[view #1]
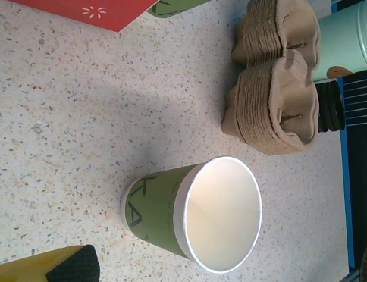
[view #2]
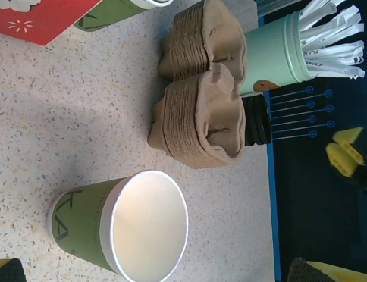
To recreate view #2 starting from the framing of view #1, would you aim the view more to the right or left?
right
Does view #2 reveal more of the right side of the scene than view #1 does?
yes
